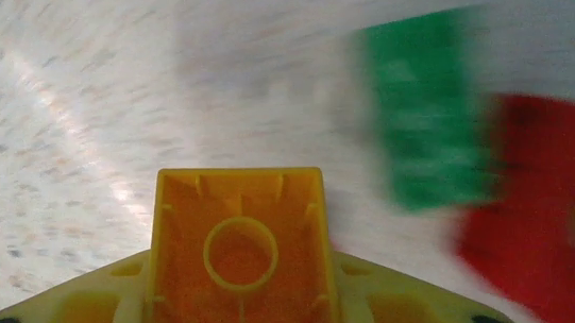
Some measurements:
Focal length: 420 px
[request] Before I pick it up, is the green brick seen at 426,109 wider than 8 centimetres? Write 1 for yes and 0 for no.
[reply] 0
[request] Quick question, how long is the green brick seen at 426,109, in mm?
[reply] 62 millimetres
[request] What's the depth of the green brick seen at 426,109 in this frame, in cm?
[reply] 13.1 centimetres
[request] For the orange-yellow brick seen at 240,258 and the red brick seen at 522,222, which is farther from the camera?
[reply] the red brick
